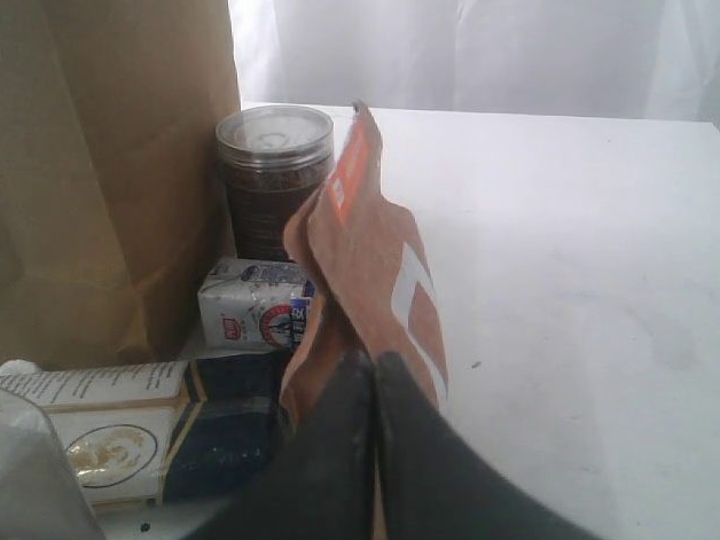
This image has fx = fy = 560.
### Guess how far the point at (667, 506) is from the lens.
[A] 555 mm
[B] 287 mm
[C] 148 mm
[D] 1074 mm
[B]

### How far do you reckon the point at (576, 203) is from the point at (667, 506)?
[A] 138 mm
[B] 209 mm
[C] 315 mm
[C]

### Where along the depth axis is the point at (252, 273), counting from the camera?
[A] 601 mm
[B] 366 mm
[B]

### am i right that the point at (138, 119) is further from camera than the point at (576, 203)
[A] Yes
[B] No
[B]

